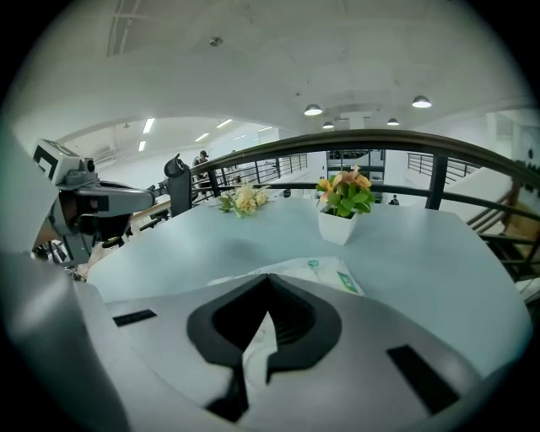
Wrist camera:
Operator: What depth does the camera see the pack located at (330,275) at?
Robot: 140 mm
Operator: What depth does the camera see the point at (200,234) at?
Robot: 361 mm
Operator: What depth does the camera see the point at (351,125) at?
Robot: 3981 mm
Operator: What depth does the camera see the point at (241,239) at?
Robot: 314 mm
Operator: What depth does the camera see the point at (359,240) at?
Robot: 233 mm
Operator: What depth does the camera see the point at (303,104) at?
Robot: 3708 mm
